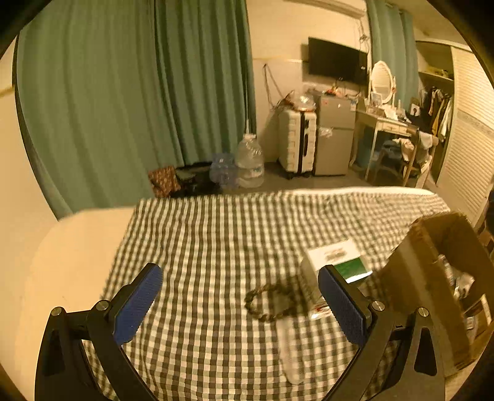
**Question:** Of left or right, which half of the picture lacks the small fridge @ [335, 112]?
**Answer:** Left

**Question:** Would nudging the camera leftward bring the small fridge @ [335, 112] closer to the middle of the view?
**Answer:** No

